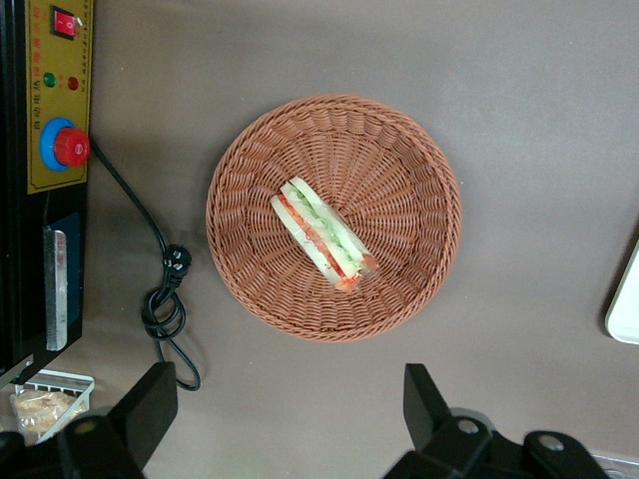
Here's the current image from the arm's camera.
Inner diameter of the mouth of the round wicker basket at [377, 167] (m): 0.27 meters
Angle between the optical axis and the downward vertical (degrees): 17 deg
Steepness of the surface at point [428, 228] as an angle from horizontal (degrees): 63 deg
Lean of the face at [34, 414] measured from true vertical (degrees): 86 deg
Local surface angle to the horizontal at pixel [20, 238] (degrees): 89 deg
